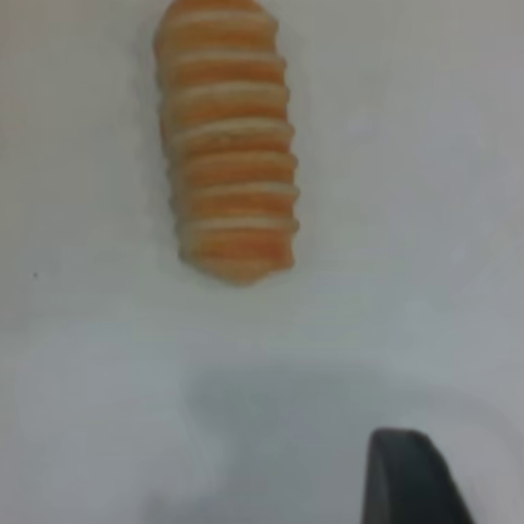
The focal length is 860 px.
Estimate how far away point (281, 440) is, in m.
0.421
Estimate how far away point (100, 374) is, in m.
0.422
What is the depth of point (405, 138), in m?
0.445
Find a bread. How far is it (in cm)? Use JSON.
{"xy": [226, 128], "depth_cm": 39.7}
